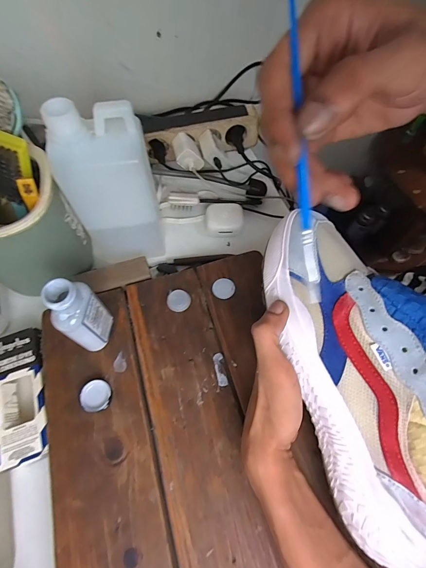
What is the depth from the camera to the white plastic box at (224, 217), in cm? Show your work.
Edge pixels: (204, 219), (244, 219)
True size across the view ≈ 5.9 cm
Size in the image = 244 - 204 = 40 px
Focal length ≈ 300 px
Depth = focal length · true size / size in the image = 300 · 5.9 / 40 = 44.2 cm
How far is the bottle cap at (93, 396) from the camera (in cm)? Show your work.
Edge pixels: (95, 379), (95, 412)
True size across the view ≈ 3.5 cm
Size in the image = 412 - 379 = 33 px
Depth = focal length · true size / size in the image = 300 · 3.5 / 33 = 31.8 cm
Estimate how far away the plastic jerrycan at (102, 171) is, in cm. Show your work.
Edge pixels: (67, 98), (105, 265)
True size across the view ≈ 19.9 cm
Size in the image = √((105 - 67)² + (265 - 98)²) = 171 px
Depth = focal length · true size / size in the image = 300 · 19.9 / 171 = 34.9 cm
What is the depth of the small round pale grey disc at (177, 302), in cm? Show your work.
Edge pixels: (166, 301), (191, 301)
True size across the view ≈ 3.0 cm
Size in the image = 191 - 166 = 25 px
Depth = focal length · true size / size in the image = 300 · 3.0 / 25 = 36.0 cm
